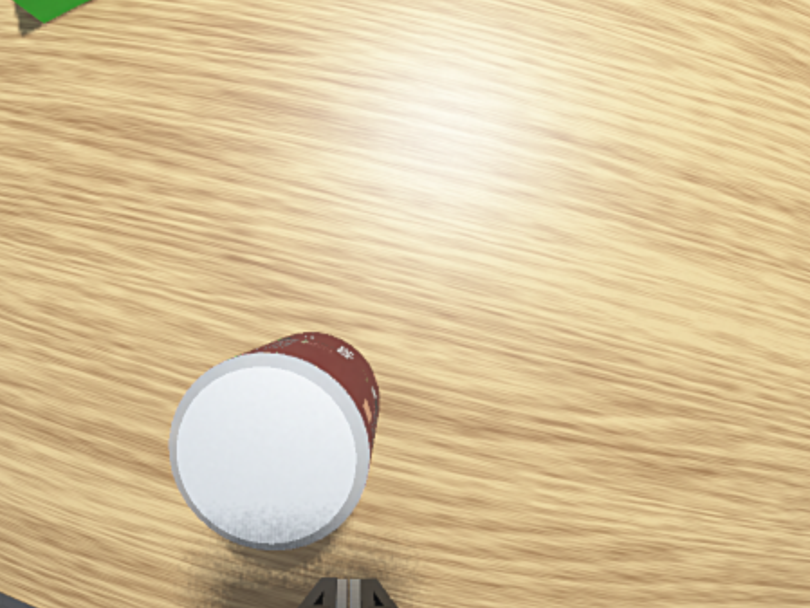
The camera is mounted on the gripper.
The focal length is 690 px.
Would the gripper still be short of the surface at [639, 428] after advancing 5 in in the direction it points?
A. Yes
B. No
A
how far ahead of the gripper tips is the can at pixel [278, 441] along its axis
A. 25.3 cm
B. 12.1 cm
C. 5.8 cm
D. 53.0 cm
C
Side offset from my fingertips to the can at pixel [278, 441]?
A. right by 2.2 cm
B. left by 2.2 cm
B
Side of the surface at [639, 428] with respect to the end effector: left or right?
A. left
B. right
B
